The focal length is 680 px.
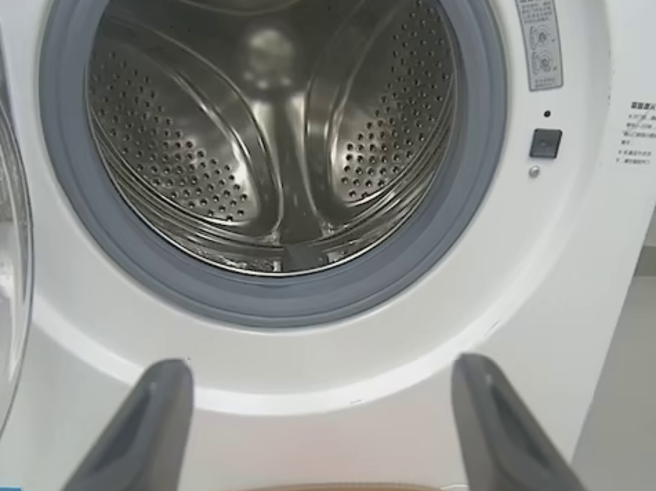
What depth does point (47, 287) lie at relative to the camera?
1.808 ft

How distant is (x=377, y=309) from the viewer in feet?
1.942

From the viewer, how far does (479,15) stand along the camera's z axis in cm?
50.2

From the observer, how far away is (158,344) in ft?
1.912

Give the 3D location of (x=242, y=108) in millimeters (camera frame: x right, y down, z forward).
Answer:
(-106, -173, 883)

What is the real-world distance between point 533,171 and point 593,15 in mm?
120

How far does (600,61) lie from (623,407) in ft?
2.353

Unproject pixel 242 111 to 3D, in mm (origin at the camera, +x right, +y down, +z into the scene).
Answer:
(-106, -169, 883)

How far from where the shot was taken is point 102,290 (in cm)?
55.9

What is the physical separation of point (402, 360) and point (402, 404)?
41 mm

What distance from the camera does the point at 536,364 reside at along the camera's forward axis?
1.982 ft

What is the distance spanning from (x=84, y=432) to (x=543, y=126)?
46.3 centimetres

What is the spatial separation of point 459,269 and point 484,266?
0.070 ft

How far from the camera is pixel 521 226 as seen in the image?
0.570m

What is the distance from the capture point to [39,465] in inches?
23.64

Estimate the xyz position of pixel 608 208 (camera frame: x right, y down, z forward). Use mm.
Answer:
(228, -28, 551)

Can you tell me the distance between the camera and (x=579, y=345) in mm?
600

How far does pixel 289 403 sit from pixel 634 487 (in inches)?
21.75
